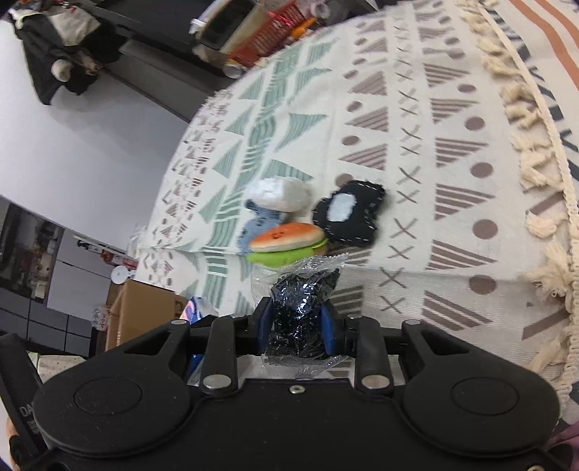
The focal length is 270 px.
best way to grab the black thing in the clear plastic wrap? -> Pinch it gently around the middle.
The spot at pixel 435,50 — depth? -> Maybe 209 mm.
Is the spot at pixel 244,65 further back in the scene than the spot at pixel 97,142? Yes or no? -> No
Estimate how far from the lens the burger plush at 286,241 is. -> The depth is 197 mm.
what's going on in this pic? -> A black gripper is positioned at a clear-wrapped black item on a patterned, fringed cloth, with a few small soft-looking items lying just beyond it.
